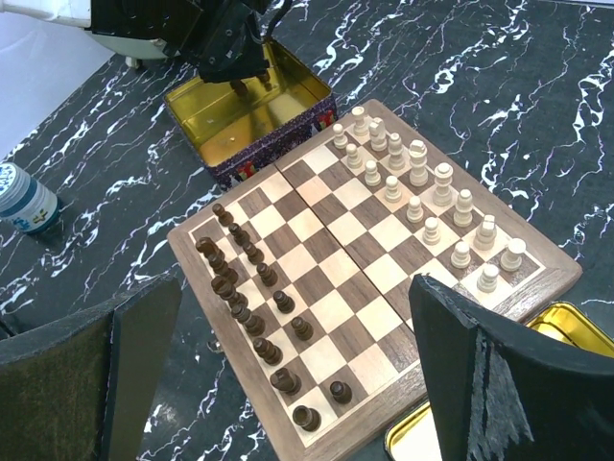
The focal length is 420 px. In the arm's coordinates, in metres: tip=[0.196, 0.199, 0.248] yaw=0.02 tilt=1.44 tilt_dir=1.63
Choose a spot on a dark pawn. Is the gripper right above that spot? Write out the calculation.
Dark pawn: pixel (305, 415)
Spot straight below the gripper: (372, 397)
Gap right in the picture ≈ -0.047 m
Gap up in the picture ≈ -0.014 m
Picture right, in the arm's axes = (cos(yaw), sin(yaw)) = (cos(0.02), sin(0.02)) = (1.000, 0.020)
Picture up, in the arm's axes = (-sin(yaw), cos(yaw)) = (-0.020, 1.000)
Move = gap right · picture right + gap up · picture up = -0.047 · (1.000, 0.020) + (-0.014) · (-0.020, 1.000) = (-0.047, -0.015) m
Target = tip + move = (0.196, 0.199) + (-0.047, -0.015) = (0.149, 0.184) m
Distance to move = √((-0.047)² + (-0.015)²) = 0.049 m
Lined up (within 0.02 m)? 0.049 ≥ 0.02, so no
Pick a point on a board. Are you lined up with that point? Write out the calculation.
Board: pixel (319, 221)
Spot straight below the gripper: (372, 397)
Gap right in the picture ≈ -0.039 m
Gap up in the picture ≈ 0.170 m
Picture right, in the arm's axes = (cos(yaw), sin(yaw)) = (cos(0.02), sin(0.02)) = (1.000, 0.020)
Picture up, in the arm's axes = (-sin(yaw), cos(yaw)) = (-0.020, 1.000)
Move = gap right · picture right + gap up · picture up = -0.039 · (1.000, 0.020) + 0.170 · (-0.020, 1.000) = (-0.042, 0.169) m
Target = tip + move = (0.196, 0.199) + (-0.042, 0.169) = (0.154, 0.368) m
Distance to move = √((-0.042)² + 0.169²) = 0.174 m
Lined up (within 0.02 m)? 0.174 ≥ 0.02, so no
